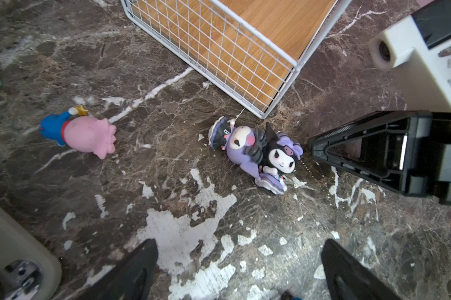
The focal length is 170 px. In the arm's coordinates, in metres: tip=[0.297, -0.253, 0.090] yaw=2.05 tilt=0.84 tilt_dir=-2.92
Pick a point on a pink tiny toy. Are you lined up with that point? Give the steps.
Pink tiny toy: at (87, 133)
Going straight down, the gripper lands at: (218, 233)
Offset right in the picture ≈ -0.114 m
Offset up in the picture ≈ 0.076 m
Picture right, in the arm's axes = (cos(yaw), sin(yaw)) = (cos(2.05), sin(2.05)) = (-0.461, 0.887)
Picture up, in the arm's axes = (-sin(yaw), cos(yaw)) = (-0.887, -0.461)
Move = offset right × picture right + offset up × picture up = -0.114 × (-0.461, 0.887) + 0.076 × (-0.887, -0.461) = (-0.015, -0.136) m
Target = tip + move = (0.297, -0.253) + (-0.015, -0.136) = (0.282, -0.389) m
Distance to move = √((-0.015)² + (-0.136)²) = 0.137 m
Lined up (within 0.02 m)? 0.137 ≥ 0.02, so no
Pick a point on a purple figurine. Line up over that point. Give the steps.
Purple figurine: at (282, 151)
Going straight down, the gripper lands at: (218, 233)
Offset right in the picture ≈ 0.056 m
Offset up in the picture ≈ 0.071 m
Picture right, in the arm's axes = (cos(yaw), sin(yaw)) = (cos(2.05), sin(2.05)) = (-0.461, 0.887)
Picture up, in the arm's axes = (-sin(yaw), cos(yaw)) = (-0.887, -0.461)
Move = offset right × picture right + offset up × picture up = 0.056 × (-0.461, 0.887) + 0.071 × (-0.887, -0.461) = (-0.089, 0.017) m
Target = tip + move = (0.297, -0.253) + (-0.089, 0.017) = (0.208, -0.236) m
Distance to move = √((-0.089)² + 0.017²) = 0.091 m
Lined up to begin with (within 0.02 m)? 0.091 ≥ 0.02, so no
